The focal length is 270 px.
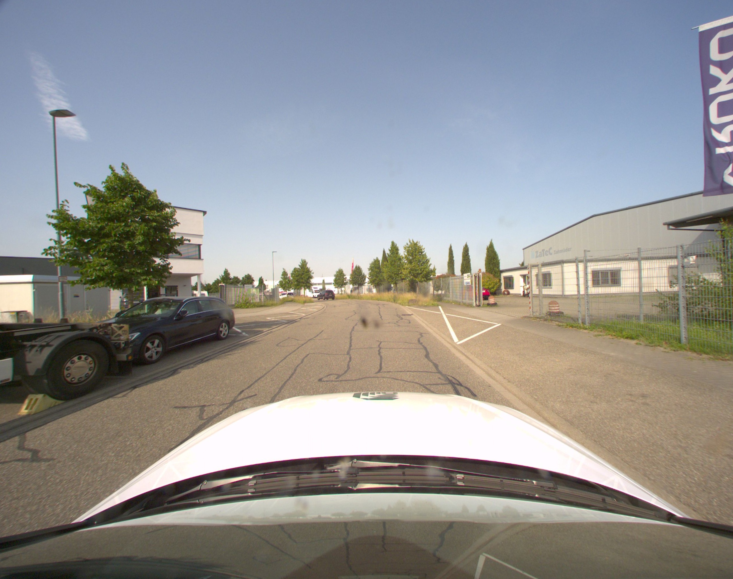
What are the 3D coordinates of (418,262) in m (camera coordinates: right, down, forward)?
(3.85, -2.07, 22.61)

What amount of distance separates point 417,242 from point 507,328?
15.1 m

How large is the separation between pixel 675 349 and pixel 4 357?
37.0ft

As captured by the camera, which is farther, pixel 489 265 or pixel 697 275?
pixel 489 265

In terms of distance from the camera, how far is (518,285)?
29.3m

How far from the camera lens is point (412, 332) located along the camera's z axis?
9.39 metres

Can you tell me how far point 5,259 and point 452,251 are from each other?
230 feet

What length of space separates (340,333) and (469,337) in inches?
166

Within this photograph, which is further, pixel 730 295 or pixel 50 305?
pixel 50 305

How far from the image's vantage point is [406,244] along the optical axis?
2273 cm

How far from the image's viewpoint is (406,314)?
15371 mm

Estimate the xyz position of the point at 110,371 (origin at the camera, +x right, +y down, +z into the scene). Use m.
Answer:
(-4.63, 1.46, 4.87)

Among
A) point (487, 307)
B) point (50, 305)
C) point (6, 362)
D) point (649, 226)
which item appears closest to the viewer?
point (6, 362)

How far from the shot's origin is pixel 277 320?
14.8 m

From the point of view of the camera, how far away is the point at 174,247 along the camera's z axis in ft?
31.5

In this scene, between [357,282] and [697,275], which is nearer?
[697,275]

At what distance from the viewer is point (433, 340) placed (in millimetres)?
7858

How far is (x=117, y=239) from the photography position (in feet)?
27.0

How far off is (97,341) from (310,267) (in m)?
33.3

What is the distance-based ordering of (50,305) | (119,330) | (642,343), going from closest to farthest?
(119,330)
(642,343)
(50,305)

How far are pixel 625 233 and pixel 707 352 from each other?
3371cm

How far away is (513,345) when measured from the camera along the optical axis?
646 cm

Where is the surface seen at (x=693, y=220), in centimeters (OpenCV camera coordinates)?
(2525, -520, 2149)
